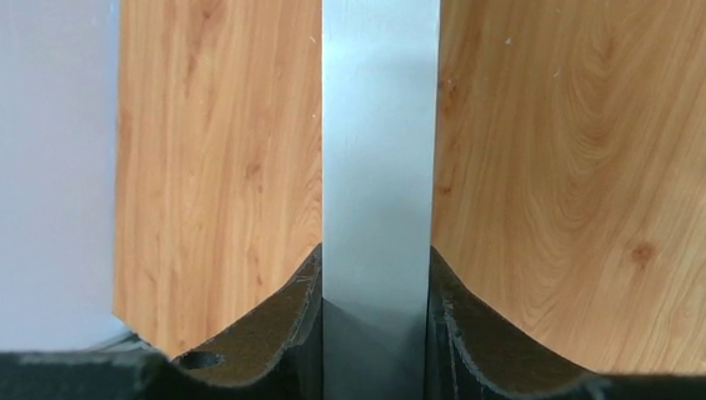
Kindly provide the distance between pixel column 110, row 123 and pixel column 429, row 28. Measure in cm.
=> The distance is about 66 cm.
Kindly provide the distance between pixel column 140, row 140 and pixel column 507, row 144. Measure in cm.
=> The distance is about 45 cm.
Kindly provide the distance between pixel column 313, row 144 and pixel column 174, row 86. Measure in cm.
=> The distance is about 20 cm.
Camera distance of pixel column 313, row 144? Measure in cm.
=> About 48 cm from the camera.
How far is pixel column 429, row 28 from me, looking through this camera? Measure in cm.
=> Close to 9 cm.
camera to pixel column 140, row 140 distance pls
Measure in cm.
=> Estimated at 64 cm.
